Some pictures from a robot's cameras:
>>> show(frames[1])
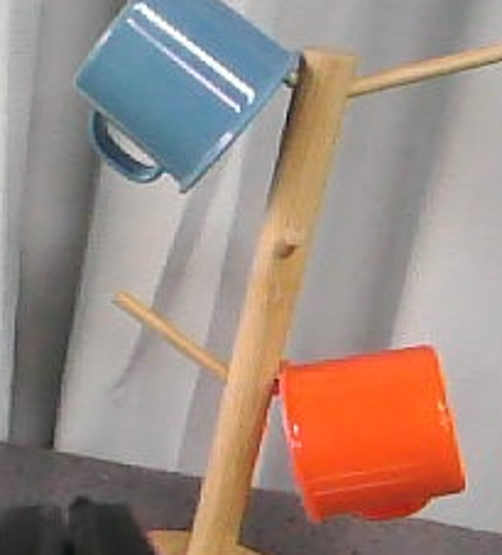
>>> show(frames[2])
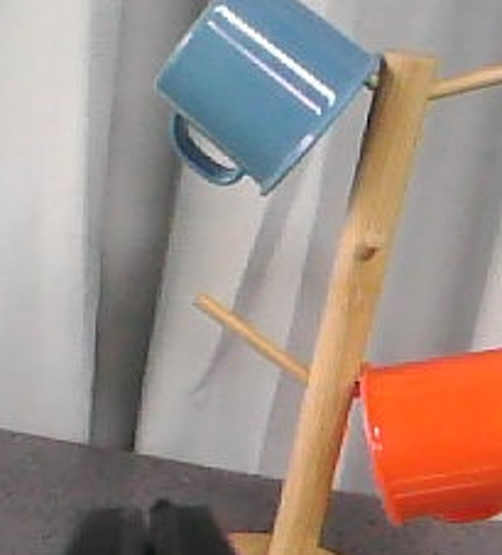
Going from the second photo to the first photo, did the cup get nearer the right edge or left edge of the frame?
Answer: Left edge.
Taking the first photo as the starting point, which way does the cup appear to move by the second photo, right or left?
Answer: Right.
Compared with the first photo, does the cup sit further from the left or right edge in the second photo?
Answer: Left.
